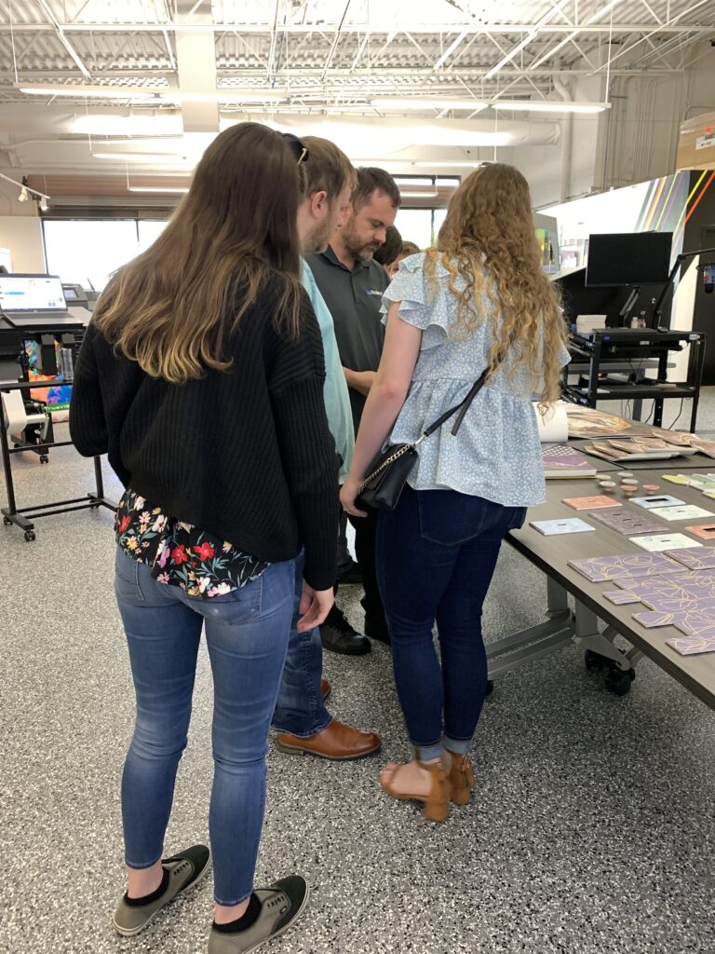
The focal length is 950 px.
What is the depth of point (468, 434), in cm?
216.0
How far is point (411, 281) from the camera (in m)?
2.126
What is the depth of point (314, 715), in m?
2.599
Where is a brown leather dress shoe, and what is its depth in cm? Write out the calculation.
Location: (331, 742)
Opposite edges: (276, 743), (382, 742)
Span in pixels = √((382 − 276)² + (743 − 742)²) = 106 px
True span ≈ 29.3 cm
Distance from the camera = focal length × true span / span in pixels = 950 × 29.3 / 106 = 262.6 cm
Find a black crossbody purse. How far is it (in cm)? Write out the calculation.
Location: (404, 459)
Opposite edges: (360, 507), (488, 369)
Span in pixels = √((488 − 360)² + (507 − 369)²) = 188 px
True span ≈ 42.9 cm
Distance from the camera = focal length × true span / span in pixels = 950 × 42.9 / 188 = 216.8 cm
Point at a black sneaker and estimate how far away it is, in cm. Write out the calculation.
Location: (176, 885)
Opposite edges: (117, 932), (208, 849)
Span in pixels = √((208 − 117)² + (932 − 849)²) = 123 px
True span ≈ 27.7 cm
Distance from the camera = focal length × true span / span in pixels = 950 × 27.7 / 123 = 213.9 cm
